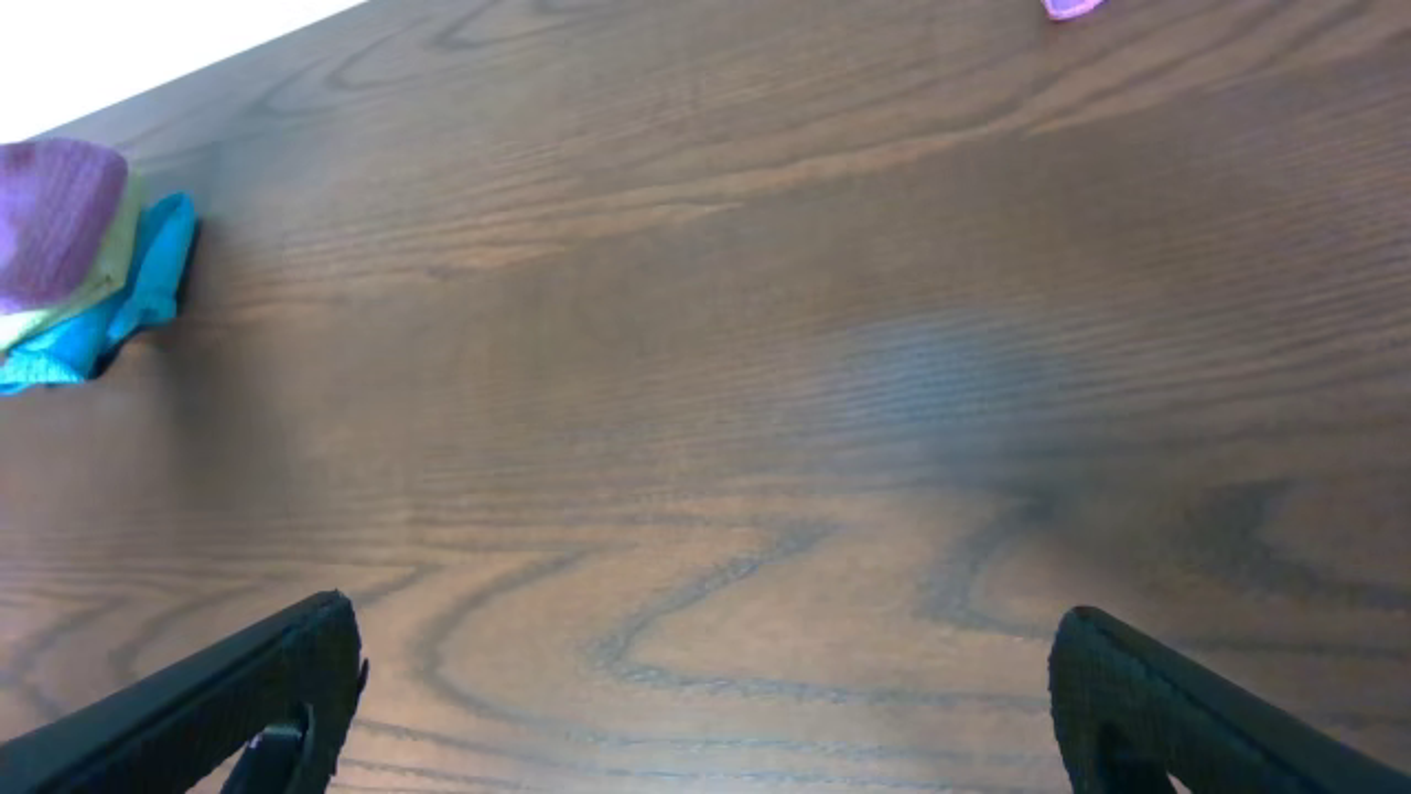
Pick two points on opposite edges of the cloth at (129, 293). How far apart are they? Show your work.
True span ≈ 15.4 cm
Edges: (44, 383), (195, 226)
Span in pixels = √((195 − 44)² + (383 − 226)²) = 218 px
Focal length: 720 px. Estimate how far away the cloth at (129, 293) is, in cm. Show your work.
Distance = focal length × true span ÷ span in pixels = 720 × 15.4 ÷ 218 = 50.9 cm
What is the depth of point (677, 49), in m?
0.460
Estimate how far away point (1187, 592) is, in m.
0.242
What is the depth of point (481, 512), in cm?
35.7
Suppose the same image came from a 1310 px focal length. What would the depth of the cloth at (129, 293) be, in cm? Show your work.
Distance = focal length × true span ÷ span in pixels = 1310 × 15.4 ÷ 218 = 92.5 cm
